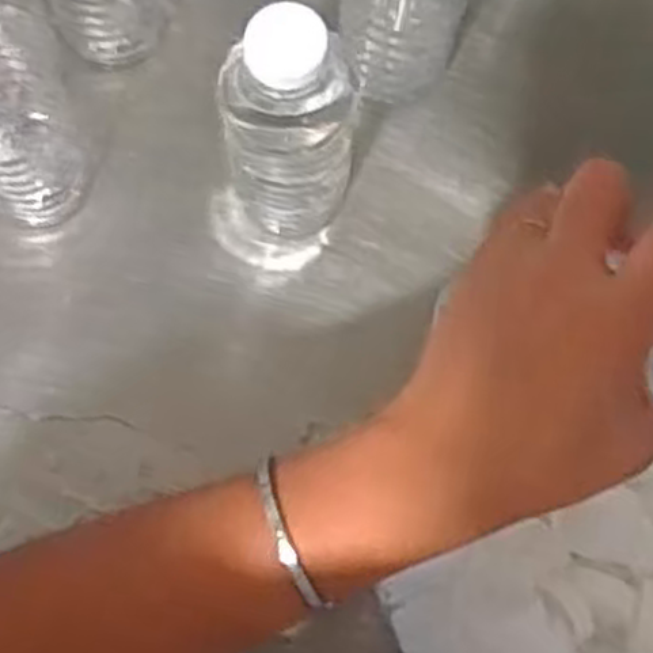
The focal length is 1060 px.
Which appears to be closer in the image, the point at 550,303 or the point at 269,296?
the point at 550,303

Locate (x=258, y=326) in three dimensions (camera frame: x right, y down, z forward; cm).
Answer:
(-3.5, 0.0, 54.1)

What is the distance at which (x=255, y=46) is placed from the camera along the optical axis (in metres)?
0.38

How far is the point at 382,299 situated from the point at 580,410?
203 mm

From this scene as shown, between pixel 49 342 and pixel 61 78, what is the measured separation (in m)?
0.14

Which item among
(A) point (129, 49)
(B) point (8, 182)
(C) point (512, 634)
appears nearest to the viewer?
(C) point (512, 634)

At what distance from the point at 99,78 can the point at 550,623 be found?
1.147 feet

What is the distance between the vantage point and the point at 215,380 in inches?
20.98

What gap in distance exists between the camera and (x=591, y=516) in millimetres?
457

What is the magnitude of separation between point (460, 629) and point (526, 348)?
0.15 metres

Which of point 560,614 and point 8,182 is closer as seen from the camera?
point 560,614

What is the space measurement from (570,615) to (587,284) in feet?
0.53

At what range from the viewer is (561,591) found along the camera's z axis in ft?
1.46

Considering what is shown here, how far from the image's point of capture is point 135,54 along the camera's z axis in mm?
573

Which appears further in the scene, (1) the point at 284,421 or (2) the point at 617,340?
(1) the point at 284,421

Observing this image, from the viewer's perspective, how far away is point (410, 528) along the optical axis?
36.1cm

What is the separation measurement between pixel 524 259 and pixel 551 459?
0.221 ft

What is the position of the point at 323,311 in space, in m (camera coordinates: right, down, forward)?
(-0.002, -0.008, 0.546)

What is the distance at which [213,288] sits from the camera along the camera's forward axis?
538mm

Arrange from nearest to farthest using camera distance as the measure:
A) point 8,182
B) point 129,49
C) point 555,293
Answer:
1. point 555,293
2. point 8,182
3. point 129,49

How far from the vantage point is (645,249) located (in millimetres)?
346

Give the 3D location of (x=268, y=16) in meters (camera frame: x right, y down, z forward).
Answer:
(-0.021, -0.114, 0.383)

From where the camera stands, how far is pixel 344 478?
14.26 inches
